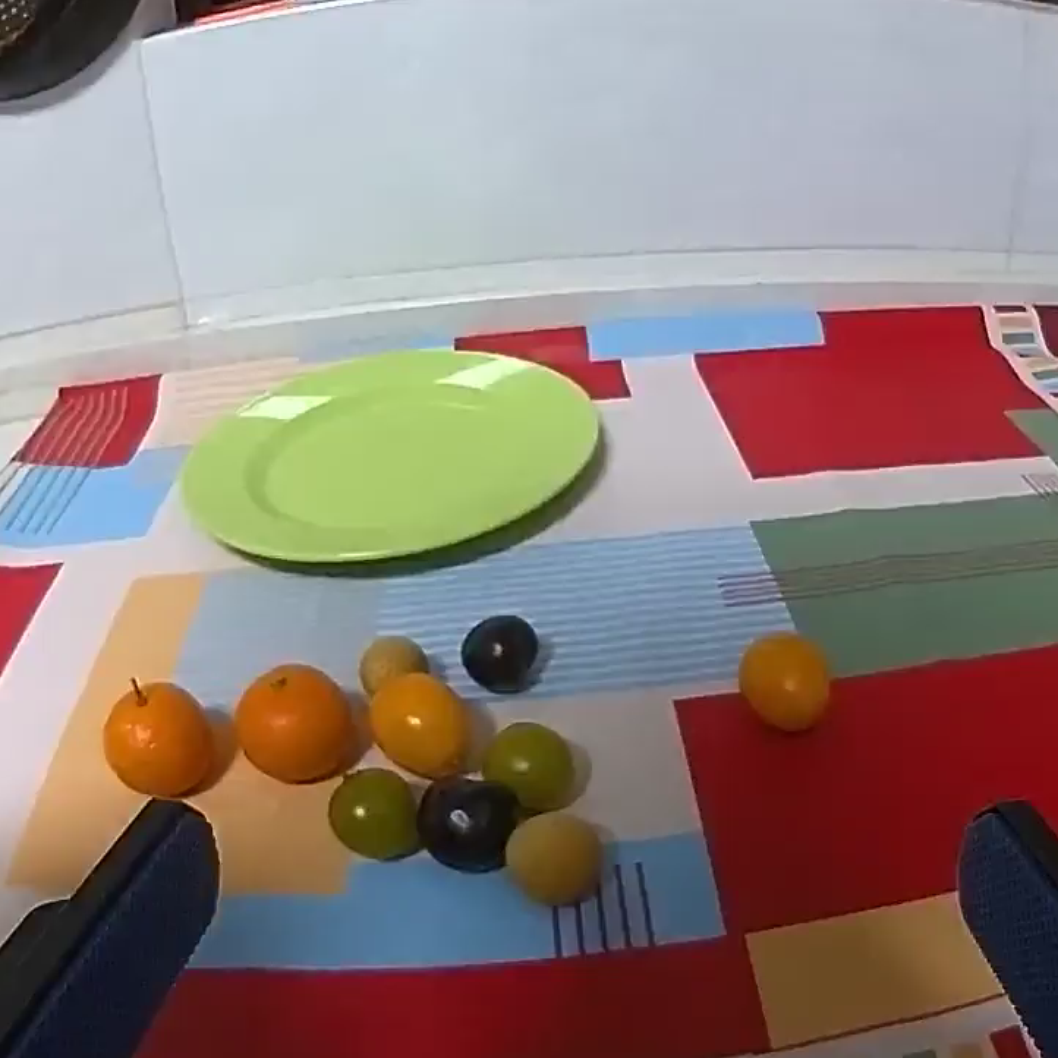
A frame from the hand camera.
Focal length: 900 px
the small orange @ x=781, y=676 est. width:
3.5cm
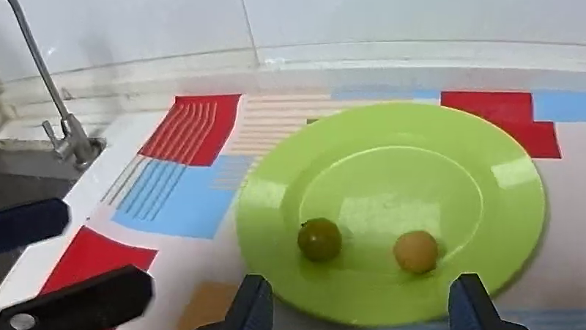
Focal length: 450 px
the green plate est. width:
21.4cm
